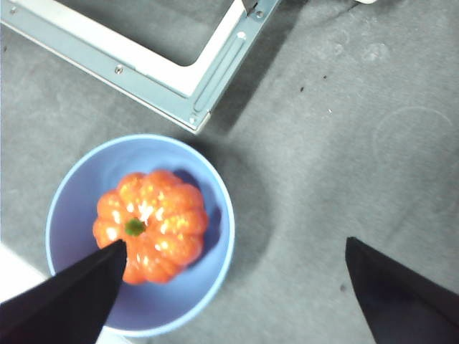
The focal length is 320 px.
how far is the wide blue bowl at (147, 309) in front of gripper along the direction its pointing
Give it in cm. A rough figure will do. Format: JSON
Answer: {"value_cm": 8}
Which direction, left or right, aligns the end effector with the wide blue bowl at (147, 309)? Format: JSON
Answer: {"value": "left"}
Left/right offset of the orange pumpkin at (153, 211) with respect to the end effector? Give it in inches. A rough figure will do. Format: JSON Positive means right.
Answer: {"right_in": -2}
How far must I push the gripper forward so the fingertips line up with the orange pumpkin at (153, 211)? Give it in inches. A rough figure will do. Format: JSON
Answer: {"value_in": 4}
